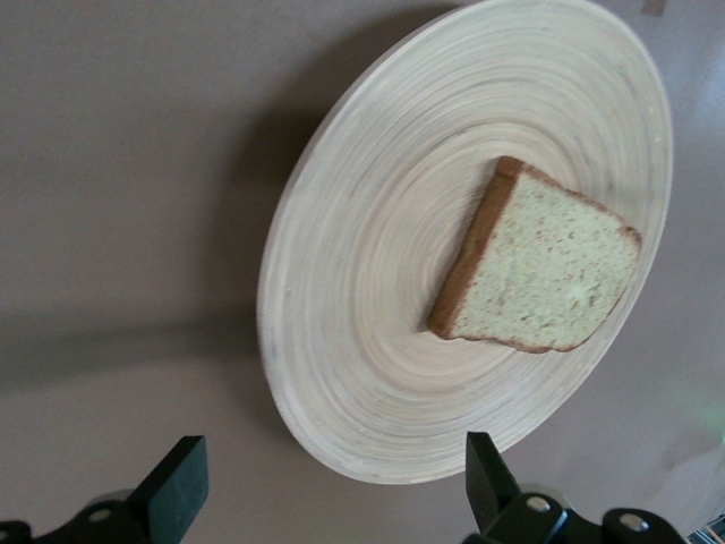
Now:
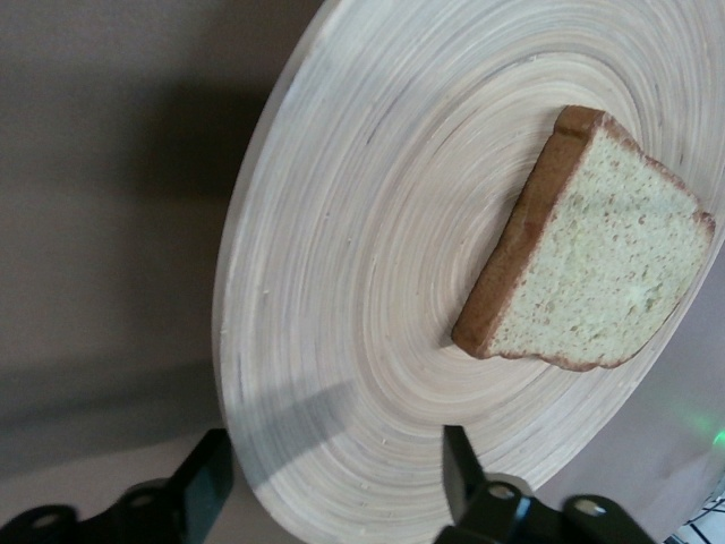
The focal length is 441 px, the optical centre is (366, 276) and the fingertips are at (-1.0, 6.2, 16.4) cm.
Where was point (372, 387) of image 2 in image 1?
[365, 358]
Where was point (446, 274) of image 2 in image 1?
[419, 278]
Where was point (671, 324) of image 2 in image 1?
[620, 316]
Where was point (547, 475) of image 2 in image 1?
[516, 438]
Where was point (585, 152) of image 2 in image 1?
[512, 190]
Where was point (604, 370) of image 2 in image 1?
[561, 353]
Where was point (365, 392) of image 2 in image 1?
[360, 361]
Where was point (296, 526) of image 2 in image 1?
[311, 447]
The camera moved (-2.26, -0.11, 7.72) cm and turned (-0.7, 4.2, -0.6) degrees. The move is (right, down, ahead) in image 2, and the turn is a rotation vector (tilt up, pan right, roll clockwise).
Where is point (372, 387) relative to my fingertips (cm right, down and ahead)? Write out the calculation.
Match in image 1: (365, 358)
Lens distortion: small
With the camera's turn undone = (365, 358) rotated by (0.7, -4.2, 0.6) degrees = (332, 352)
Disparity in x = 332 - 372 = -40 px
Pixels from centre = 332 - 366 = -34 px
Depth = (focal length * move right - pixels from centre * move ahead) / disparity = (441 * (-2.26) - (-34) * 7.72) / (-40) = (-996.66 - (-262.48)) / (-40) = -734.18 / (-40) = 18.4 cm
Right of the camera = (x - centre x) * depth / focal length = (372 - 366) * 18.4 / 441 = 0.3 cm
Down from the camera = (y - centre y) * depth / focal length = (387 - 276) * 18.4 / 441 = 4.6 cm
From the fingertips = (right, down, depth) - fingertips = (0.3, 4.6, 18.4) - (-1.0, 6.2, 16.4) = (1.3, -1.6, 2.0) cm
Is that point where the fingertips would close? no
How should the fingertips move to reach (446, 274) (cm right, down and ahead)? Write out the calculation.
Match in image 1: (419, 278)
Lens distortion: small
With the camera's turn undone = (419, 278) rotated by (0.7, -4.2, 0.6) degrees = (386, 273)
Disparity in x = 386 - 446 = -60 px
Pixels from centre = 386 - 366 = 20 px
Depth = (focal length * move right - pixels from centre * move ahead) / disparity = (441 * (-2.26) - 20 * 7.72) / (-60) = (-996.66 - 154.4) / (-60) = -1151.06 / (-60) = 19.2 cm
Right of the camera = (x - centre x) * depth / focal length = (446 - 366) * 19.2 / 441 = 3.5 cm
Down from the camera = (y - centre y) * depth / focal length = (274 - 276) * 19.2 / 441 = -0.1 cm
From the fingertips = (right, down, depth) - fingertips = (3.5, -0.1, 19.2) - (-1.0, 6.2, 16.4) = (4.5, -6.3, 2.8) cm
Is that point where the fingertips would close? no
